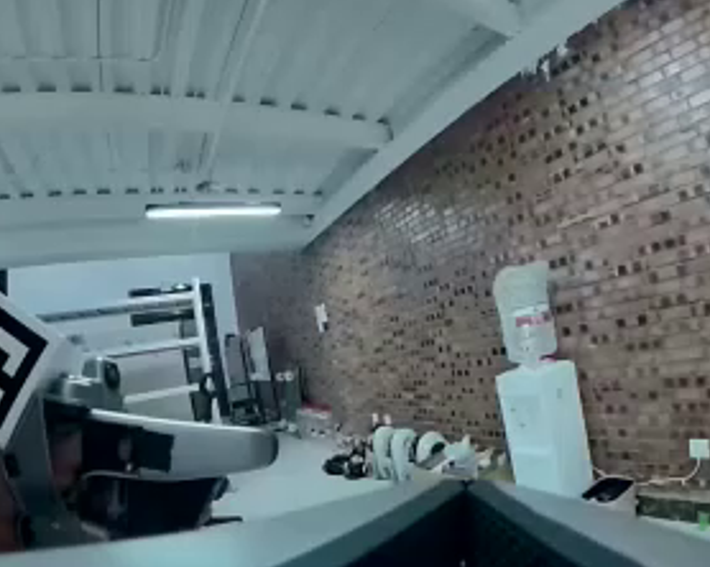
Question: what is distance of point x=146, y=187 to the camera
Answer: 3684 millimeters.

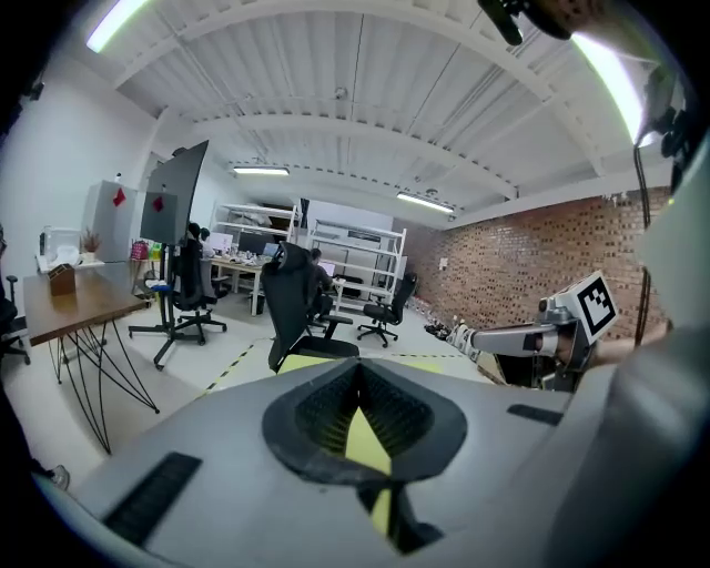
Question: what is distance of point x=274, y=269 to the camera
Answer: 812 millimeters.

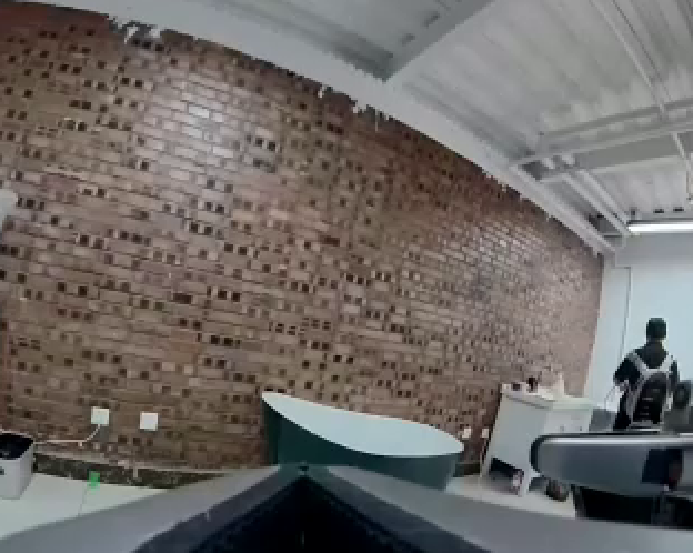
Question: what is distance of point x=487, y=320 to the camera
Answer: 2654 millimeters.

